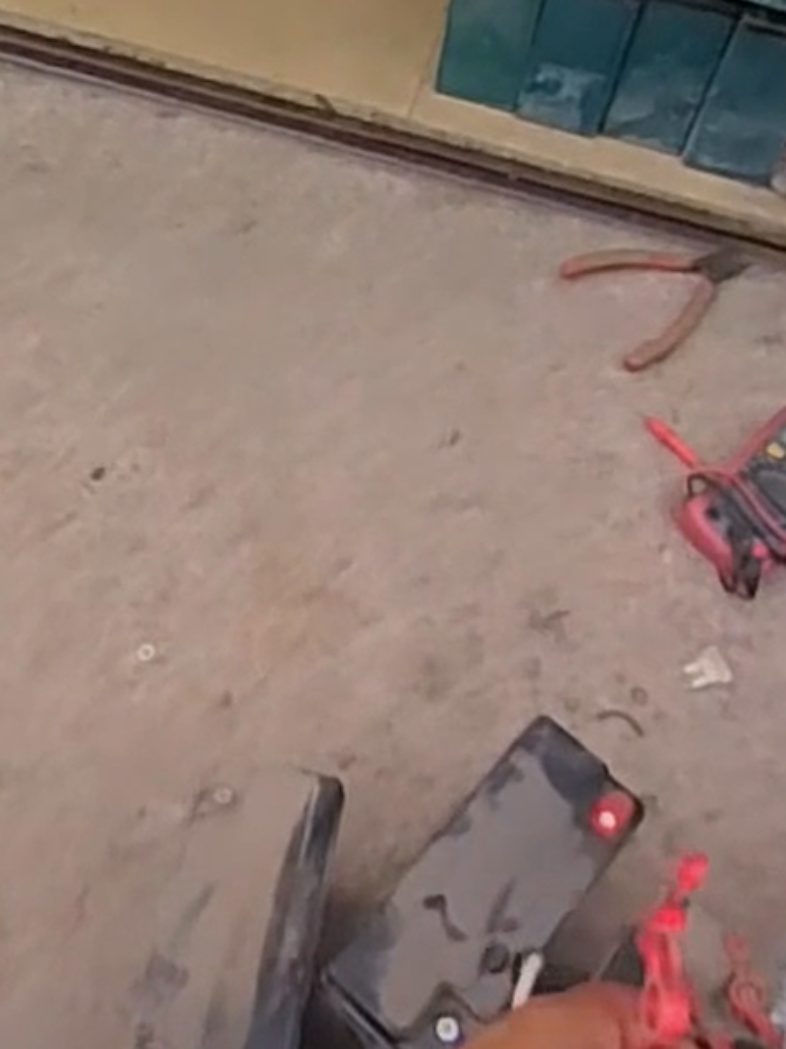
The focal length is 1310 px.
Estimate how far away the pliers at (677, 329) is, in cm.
104.9
